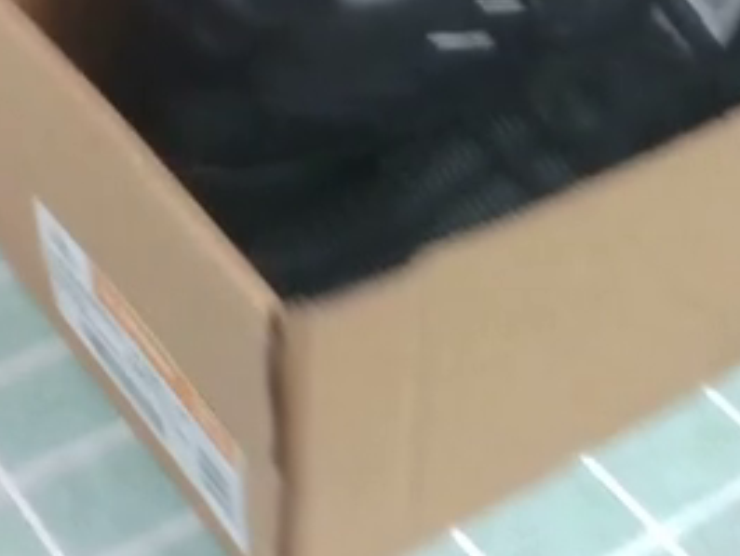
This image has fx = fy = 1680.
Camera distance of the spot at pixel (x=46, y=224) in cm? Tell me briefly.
About 47 cm from the camera.
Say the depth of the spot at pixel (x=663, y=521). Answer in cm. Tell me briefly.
That's 46 cm.
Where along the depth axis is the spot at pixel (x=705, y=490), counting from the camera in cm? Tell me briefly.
Around 47 cm.
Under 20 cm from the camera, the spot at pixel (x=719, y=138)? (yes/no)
No.
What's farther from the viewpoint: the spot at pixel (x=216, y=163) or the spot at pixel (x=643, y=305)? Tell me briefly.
The spot at pixel (x=216, y=163) is the more distant one.
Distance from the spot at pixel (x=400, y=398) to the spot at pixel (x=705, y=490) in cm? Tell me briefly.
I'd say 11 cm.
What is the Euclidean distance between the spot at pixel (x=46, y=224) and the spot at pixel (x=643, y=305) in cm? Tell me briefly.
About 16 cm.
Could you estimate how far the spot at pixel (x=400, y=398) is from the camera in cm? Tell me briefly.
40 cm or so.
